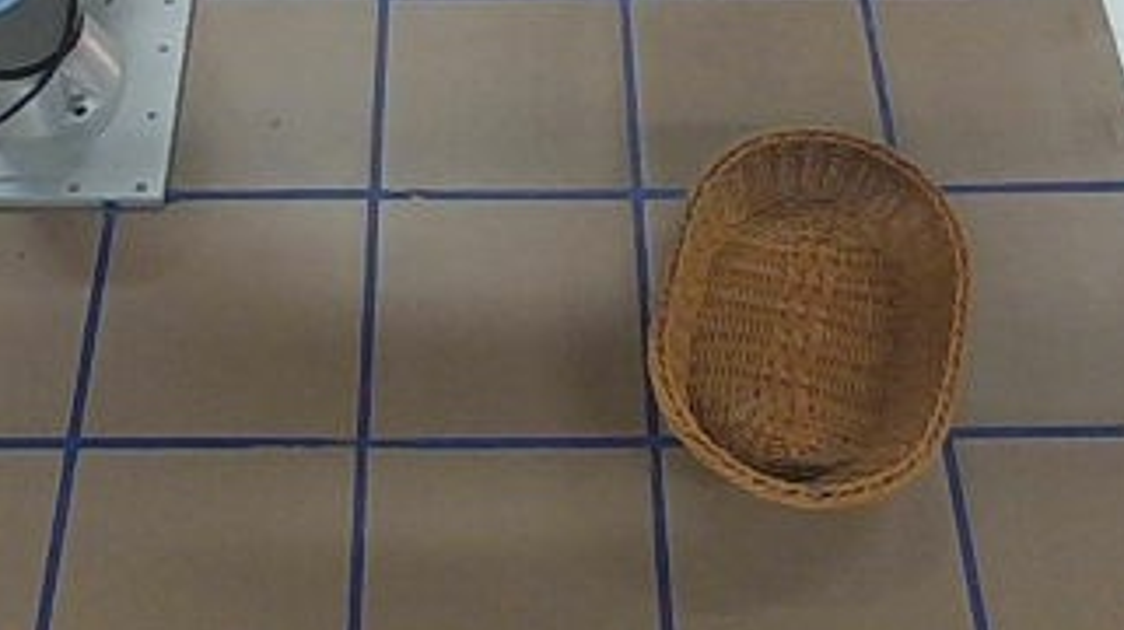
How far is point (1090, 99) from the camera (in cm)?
122.7
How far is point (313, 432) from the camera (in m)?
1.069
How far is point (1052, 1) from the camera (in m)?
1.292
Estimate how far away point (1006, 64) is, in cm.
125.3
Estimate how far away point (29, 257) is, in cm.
115.2
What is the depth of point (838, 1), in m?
1.294
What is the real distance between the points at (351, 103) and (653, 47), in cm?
29.8
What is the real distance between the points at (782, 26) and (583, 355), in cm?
41.1
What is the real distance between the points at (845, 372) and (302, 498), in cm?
45.8
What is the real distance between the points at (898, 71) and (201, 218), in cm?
67.7
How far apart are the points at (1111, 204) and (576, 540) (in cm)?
58.4
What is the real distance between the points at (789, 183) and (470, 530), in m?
0.418
